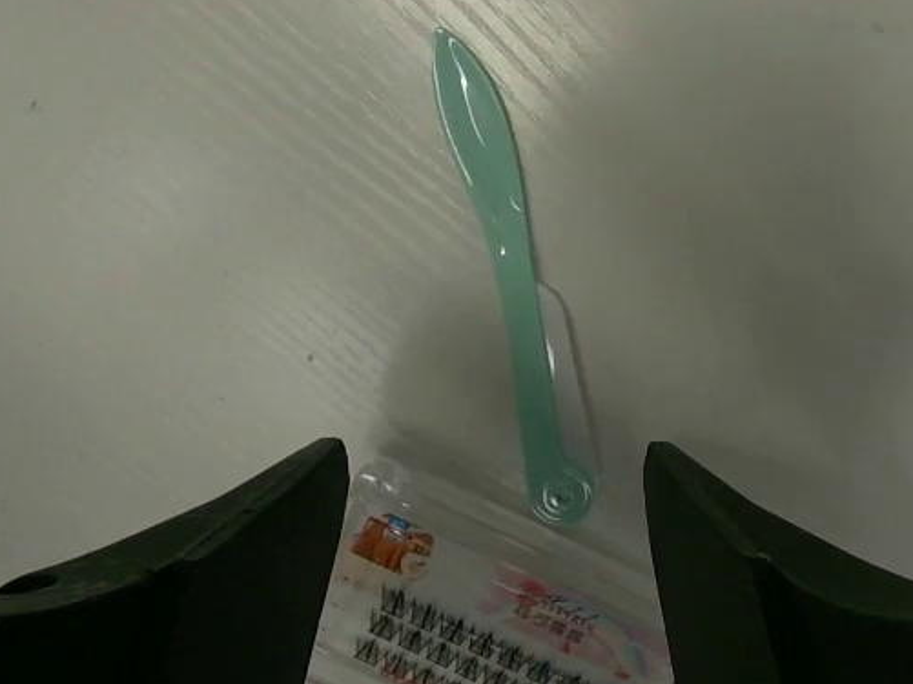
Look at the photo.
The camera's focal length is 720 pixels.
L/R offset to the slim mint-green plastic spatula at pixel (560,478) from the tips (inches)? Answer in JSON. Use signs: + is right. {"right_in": 0.6}
